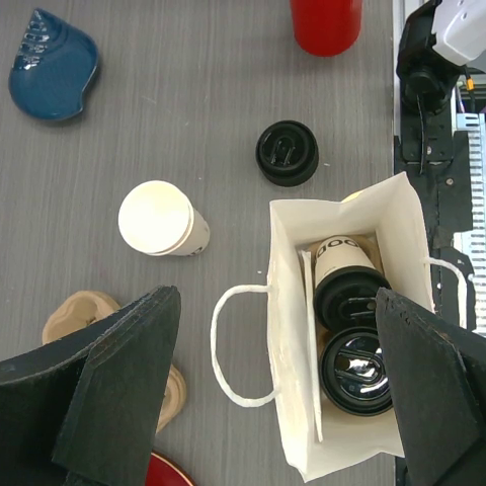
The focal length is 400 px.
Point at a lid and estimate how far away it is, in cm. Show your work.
Position in the image: (288, 147)
Edge pixels: (287, 120), (287, 185)
Size in the image = 185 - 120 = 65 px
True size ≈ 9.1 cm
Distance = focal length · true size / size in the image = 400 · 9.1 / 65 = 56.0 cm
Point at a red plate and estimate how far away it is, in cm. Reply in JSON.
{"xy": [157, 470], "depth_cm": 53.6}
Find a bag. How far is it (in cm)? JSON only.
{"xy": [326, 439], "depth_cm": 35.0}
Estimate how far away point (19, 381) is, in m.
0.061
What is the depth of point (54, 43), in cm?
66.6
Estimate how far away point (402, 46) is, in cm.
48.1
